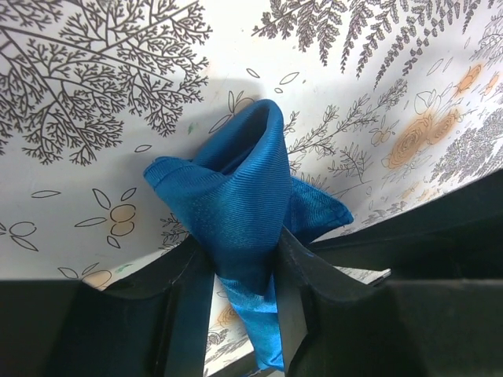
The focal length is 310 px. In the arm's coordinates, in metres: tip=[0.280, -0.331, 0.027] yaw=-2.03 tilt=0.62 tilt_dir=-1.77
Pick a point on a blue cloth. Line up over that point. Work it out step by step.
Blue cloth: at (234, 195)
Where the gripper would land: (231, 216)
Gap right in the image ≈ -0.013 m
Gap up in the image ≈ 0.040 m
Image right, in the arm's axes = (cos(yaw), sin(yaw)) = (cos(-2.03), sin(-2.03)) = (-0.443, -0.896)
Image up, in the arm's axes = (-sin(yaw), cos(yaw)) = (0.896, -0.443)
Move = gap right × image right + gap up × image up = -0.013 × (-0.443, -0.896) + 0.040 × (0.896, -0.443) = (0.042, -0.006) m
Target = tip + move = (0.280, -0.331) + (0.042, -0.006) = (0.322, -0.337) m
Distance to move = √(0.042² + (-0.006)²) = 0.042 m
Already lined up (within 0.02 m)? 0.042 ≥ 0.02, so no
